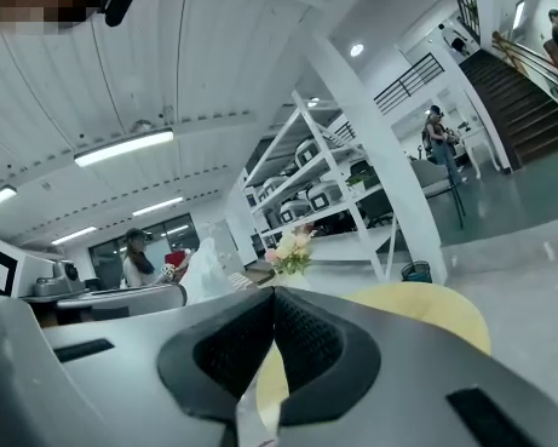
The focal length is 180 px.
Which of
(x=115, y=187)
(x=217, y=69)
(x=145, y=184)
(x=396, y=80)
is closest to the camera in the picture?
(x=217, y=69)

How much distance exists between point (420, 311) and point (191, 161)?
386.9cm

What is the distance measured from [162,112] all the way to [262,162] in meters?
1.42

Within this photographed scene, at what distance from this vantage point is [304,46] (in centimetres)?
138.5

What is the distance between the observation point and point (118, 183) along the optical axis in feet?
8.90

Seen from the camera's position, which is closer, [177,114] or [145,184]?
[177,114]

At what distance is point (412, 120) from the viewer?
16.639 ft

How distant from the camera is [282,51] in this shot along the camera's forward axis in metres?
1.59

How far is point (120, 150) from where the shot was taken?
1.57 m

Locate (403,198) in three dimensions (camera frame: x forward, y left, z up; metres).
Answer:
(1.352, -1.044, 0.190)

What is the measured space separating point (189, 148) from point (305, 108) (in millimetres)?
2410

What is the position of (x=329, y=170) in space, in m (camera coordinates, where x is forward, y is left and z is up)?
(2.044, -0.601, 0.618)

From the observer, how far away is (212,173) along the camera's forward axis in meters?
4.16

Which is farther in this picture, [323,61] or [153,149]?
[153,149]

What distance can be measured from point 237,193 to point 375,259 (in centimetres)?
499.7

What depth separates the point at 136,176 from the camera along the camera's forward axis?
9.208 feet

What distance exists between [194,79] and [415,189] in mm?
2481

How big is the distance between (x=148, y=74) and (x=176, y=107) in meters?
0.62

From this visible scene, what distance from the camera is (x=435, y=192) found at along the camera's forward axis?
1467mm

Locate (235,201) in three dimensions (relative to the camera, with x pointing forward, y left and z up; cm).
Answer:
(566.8, 138.3, 67.8)

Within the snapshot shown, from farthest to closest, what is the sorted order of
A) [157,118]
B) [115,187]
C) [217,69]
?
1. [115,187]
2. [157,118]
3. [217,69]

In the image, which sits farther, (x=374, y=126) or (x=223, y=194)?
(x=223, y=194)

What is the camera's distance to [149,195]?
373.1 centimetres
